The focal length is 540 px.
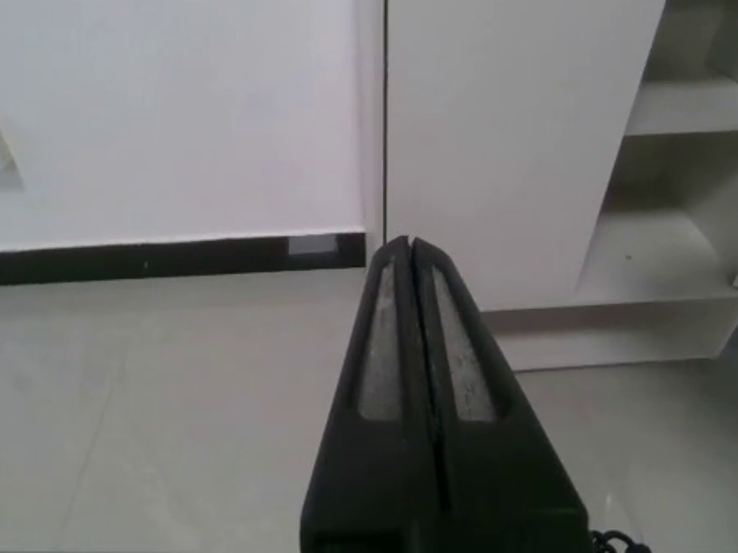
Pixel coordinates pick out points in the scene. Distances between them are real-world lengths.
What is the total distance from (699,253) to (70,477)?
991 mm

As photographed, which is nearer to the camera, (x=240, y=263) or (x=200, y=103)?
(x=200, y=103)

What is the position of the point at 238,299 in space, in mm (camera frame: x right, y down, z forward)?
(-239, 42, 977)

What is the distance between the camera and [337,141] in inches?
34.93

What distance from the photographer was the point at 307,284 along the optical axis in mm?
999

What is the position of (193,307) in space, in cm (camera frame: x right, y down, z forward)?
(-31.5, 5.6, 95.9)

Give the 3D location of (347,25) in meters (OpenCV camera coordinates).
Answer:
(-0.031, -0.354, 0.756)

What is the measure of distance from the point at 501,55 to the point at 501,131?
0.082m

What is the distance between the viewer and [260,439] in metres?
0.777

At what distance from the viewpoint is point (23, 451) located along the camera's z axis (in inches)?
29.91

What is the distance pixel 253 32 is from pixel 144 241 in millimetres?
422

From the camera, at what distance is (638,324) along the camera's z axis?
2.977 ft

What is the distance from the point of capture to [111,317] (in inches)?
37.06

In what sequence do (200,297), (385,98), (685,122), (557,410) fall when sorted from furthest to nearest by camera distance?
(200,297) > (557,410) > (685,122) > (385,98)

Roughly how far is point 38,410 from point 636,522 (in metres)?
0.868

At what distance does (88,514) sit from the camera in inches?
27.43

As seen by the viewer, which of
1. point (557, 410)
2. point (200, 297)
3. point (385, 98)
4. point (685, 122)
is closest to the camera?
point (385, 98)

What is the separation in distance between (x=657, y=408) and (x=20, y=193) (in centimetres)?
109.3

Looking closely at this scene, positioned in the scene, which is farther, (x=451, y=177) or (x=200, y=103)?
(x=200, y=103)

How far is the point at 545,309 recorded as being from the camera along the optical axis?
0.909m

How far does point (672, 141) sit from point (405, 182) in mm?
569

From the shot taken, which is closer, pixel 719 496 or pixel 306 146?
pixel 719 496

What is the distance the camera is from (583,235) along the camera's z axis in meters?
0.690
